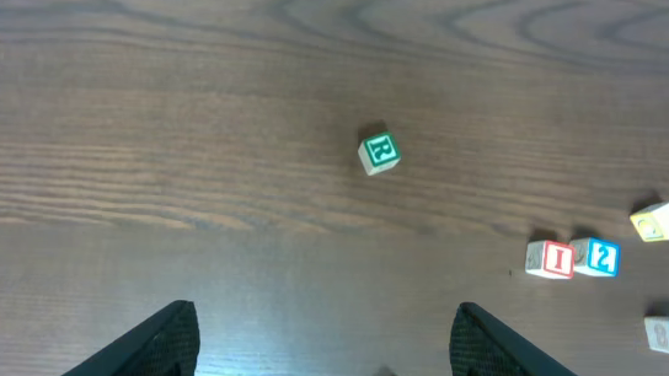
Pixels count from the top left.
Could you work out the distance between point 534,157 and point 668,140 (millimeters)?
about 161 millimeters

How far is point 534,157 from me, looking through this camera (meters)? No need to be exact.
about 0.44 meters

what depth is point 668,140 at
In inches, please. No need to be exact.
about 18 inches

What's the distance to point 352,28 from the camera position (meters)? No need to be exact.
about 0.45 meters

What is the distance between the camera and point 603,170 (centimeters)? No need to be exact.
about 44 centimeters

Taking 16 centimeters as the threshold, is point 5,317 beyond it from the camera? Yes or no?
yes

